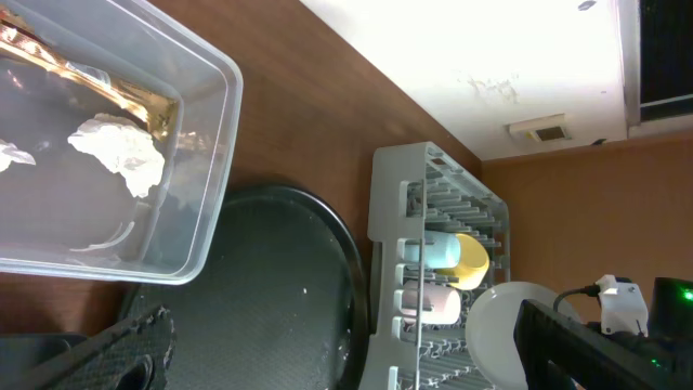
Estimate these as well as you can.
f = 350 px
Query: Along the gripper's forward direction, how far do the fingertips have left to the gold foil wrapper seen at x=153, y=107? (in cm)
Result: 24.5
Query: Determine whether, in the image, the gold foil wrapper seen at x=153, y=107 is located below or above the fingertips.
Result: above
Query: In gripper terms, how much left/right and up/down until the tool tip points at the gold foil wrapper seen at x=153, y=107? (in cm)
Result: left 17.4 / up 0.5
